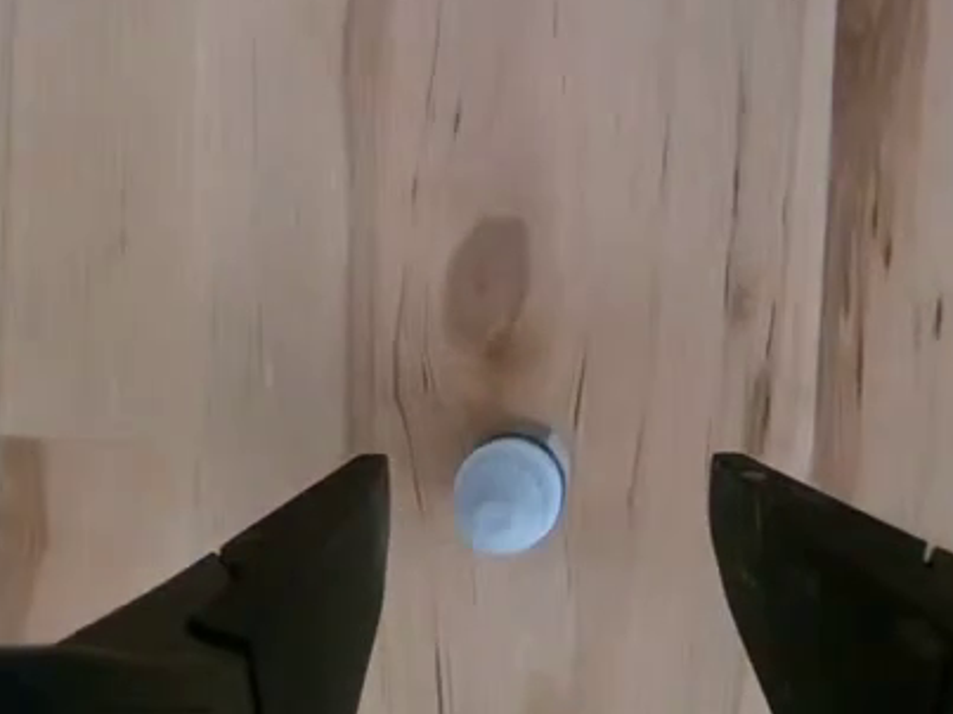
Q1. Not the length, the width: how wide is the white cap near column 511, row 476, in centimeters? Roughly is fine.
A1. About 2 centimeters.

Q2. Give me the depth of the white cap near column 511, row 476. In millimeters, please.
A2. About 124 millimeters.

